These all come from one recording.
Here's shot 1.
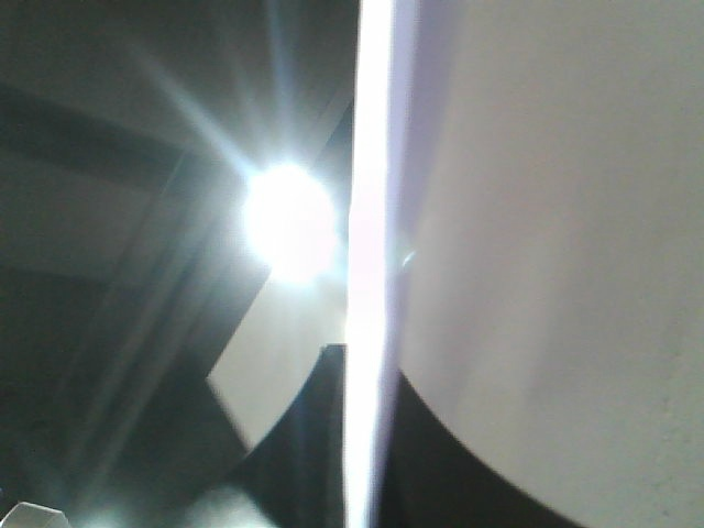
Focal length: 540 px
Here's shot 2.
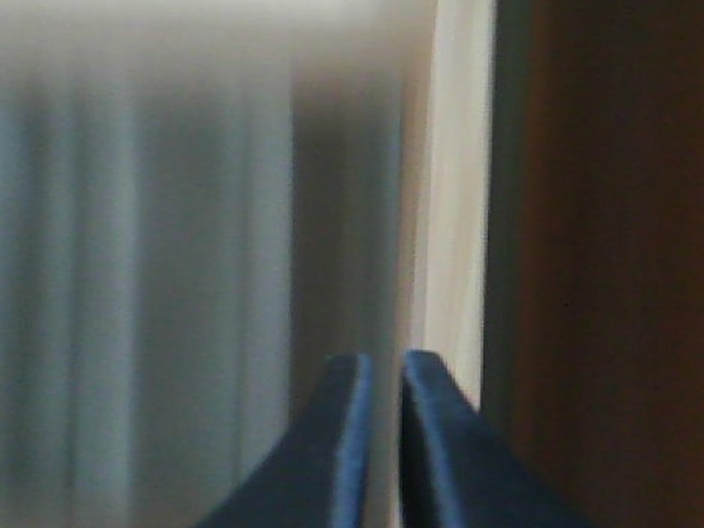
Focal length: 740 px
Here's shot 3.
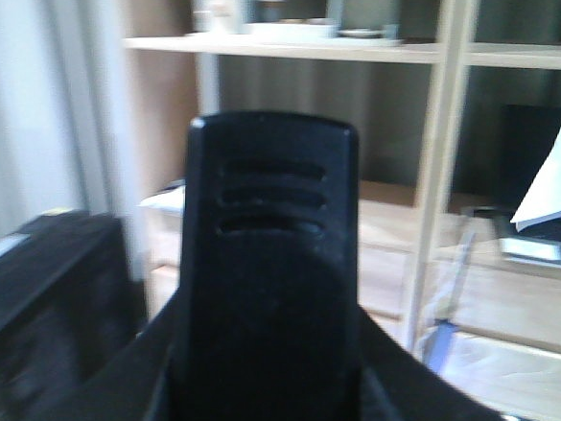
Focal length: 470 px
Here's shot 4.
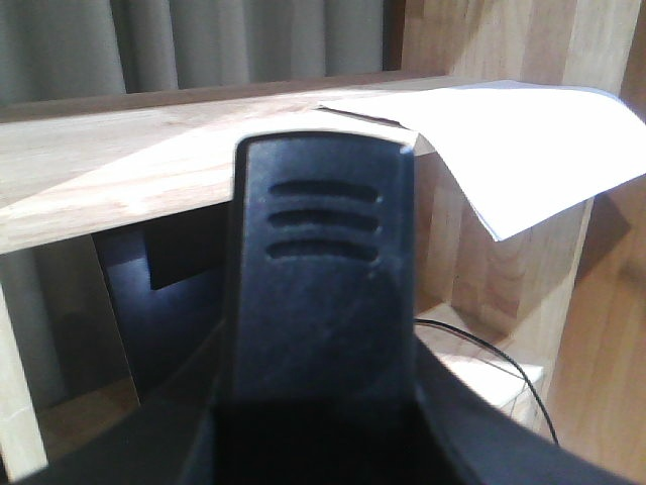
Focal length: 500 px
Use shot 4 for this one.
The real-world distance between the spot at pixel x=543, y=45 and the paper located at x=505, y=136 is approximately 236 mm.
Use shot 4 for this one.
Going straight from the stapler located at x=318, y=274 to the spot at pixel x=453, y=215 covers 660 mm.
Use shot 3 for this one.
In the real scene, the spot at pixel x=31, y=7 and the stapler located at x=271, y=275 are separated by 1479 mm, point to point.
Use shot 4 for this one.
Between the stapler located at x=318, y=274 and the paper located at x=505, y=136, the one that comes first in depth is the stapler.
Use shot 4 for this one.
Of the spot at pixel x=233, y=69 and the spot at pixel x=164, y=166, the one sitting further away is the spot at pixel x=233, y=69.
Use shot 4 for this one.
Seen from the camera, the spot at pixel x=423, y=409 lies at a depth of 74 mm.
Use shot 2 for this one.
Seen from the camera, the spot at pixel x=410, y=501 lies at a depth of 93 mm.
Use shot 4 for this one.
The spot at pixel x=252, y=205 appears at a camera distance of 86 mm.
